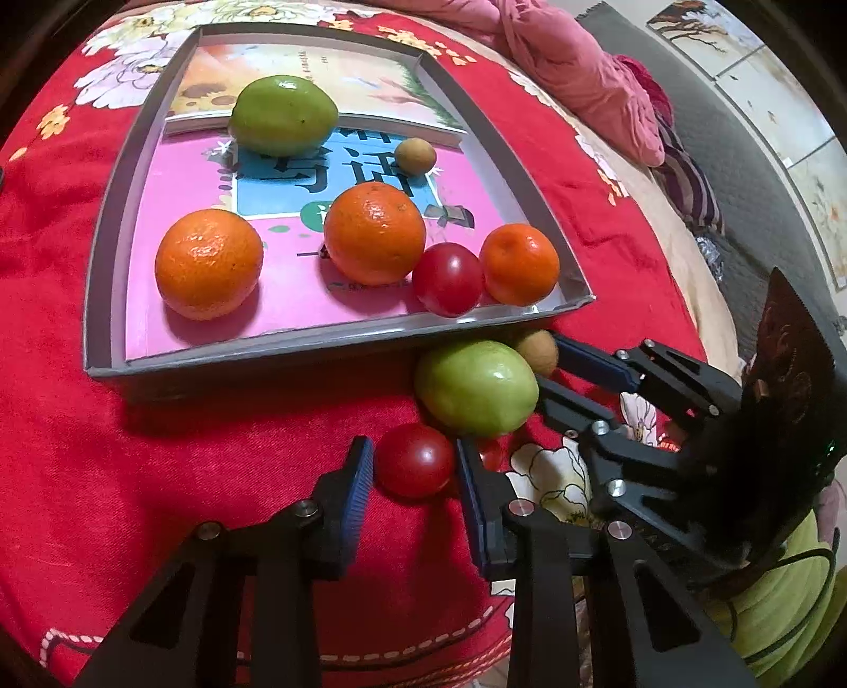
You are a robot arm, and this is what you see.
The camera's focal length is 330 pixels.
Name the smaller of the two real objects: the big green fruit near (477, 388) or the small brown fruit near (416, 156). the small brown fruit
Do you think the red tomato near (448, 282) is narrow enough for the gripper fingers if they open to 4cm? yes
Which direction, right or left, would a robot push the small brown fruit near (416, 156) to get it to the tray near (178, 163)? left
